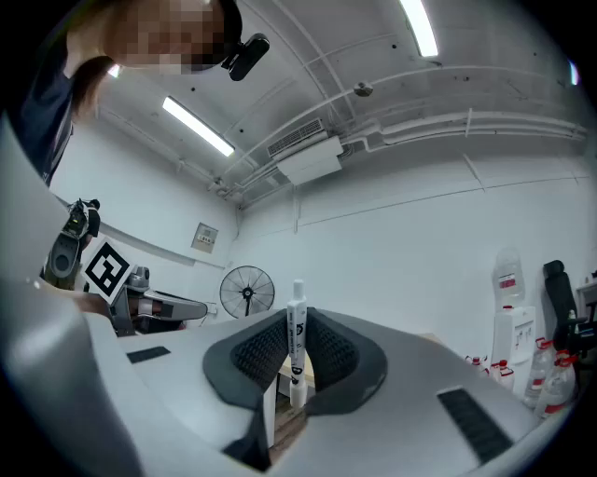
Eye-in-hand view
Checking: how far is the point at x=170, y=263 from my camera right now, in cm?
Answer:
192.9
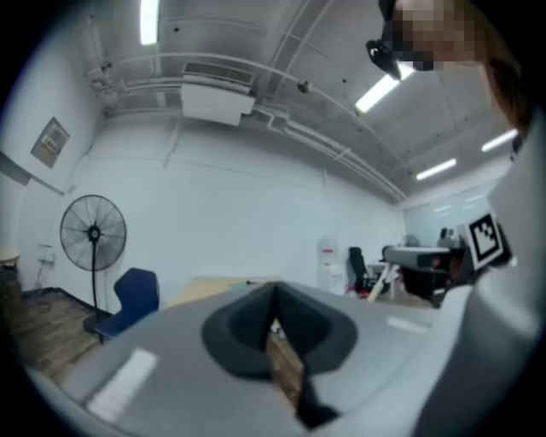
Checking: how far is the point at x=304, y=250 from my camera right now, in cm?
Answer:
174.5
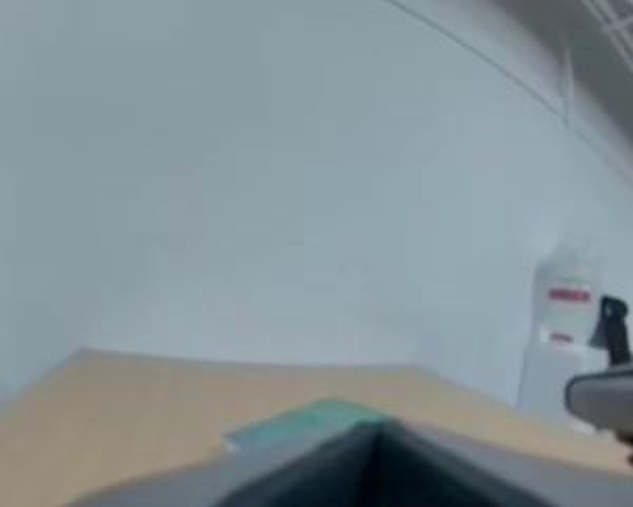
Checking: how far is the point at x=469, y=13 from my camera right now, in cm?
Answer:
119.0
